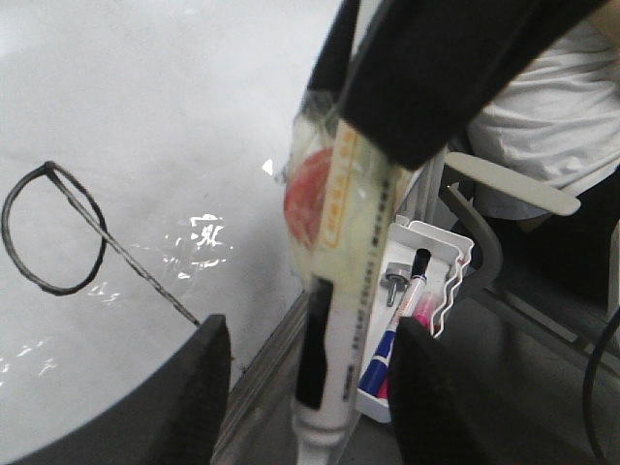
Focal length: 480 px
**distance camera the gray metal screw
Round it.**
The distance from the camera to the gray metal screw is 0.48m.

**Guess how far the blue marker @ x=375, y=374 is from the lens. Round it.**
The depth of the blue marker @ x=375, y=374 is 0.40m.

